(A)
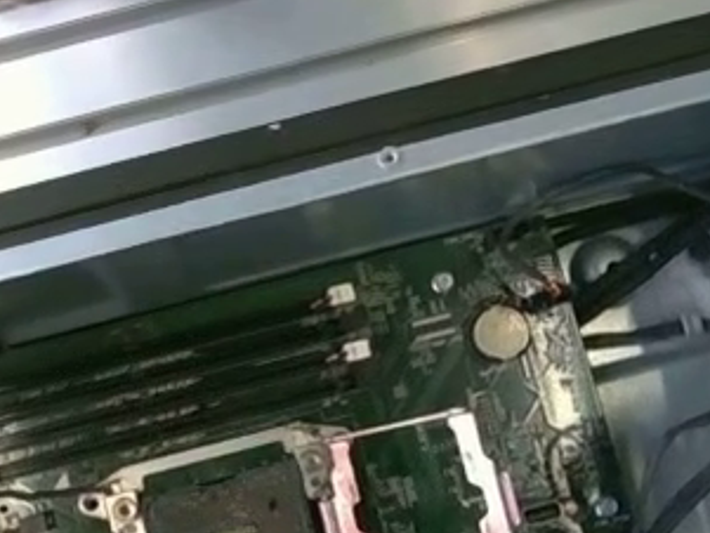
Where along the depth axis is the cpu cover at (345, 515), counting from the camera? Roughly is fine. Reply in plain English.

From the viewpoint of this photo, the cpu cover at (345, 515) is 33cm away.

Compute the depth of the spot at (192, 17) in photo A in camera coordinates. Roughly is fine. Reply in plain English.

The distance between the lens and the spot at (192, 17) in photo A is 39cm.

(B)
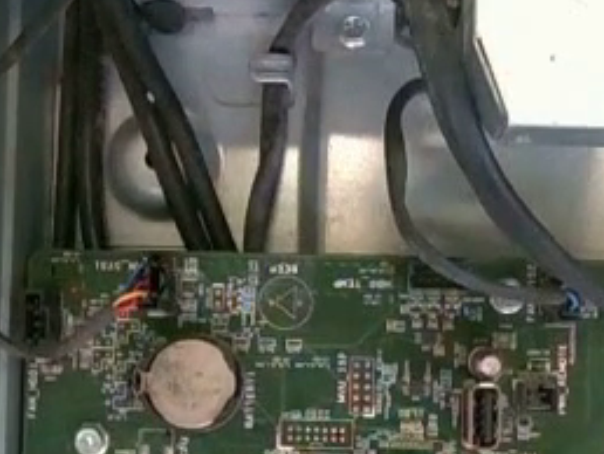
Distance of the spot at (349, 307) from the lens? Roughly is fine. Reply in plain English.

The distance between the lens and the spot at (349, 307) is 21cm.

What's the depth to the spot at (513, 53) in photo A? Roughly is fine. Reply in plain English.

Along the camera's viewing axis, the spot at (513, 53) in photo A is 40cm out.

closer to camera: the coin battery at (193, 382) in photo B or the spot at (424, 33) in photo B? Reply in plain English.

When the coin battery at (193, 382) in photo B and the spot at (424, 33) in photo B are compared by distance to the camera, the closer is the spot at (424, 33) in photo B.

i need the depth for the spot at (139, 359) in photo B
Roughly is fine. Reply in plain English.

The spot at (139, 359) in photo B sits 21cm from the camera.

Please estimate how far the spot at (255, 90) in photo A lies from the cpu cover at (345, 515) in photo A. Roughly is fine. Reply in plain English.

A string stretched from the spot at (255, 90) in photo A to the cpu cover at (345, 515) in photo A would measure 17cm.

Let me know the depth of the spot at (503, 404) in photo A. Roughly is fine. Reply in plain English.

The spot at (503, 404) in photo A sits 35cm from the camera.

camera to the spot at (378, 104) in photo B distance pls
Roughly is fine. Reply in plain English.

From where the picture was taken, the spot at (378, 104) in photo B is about 23cm away.

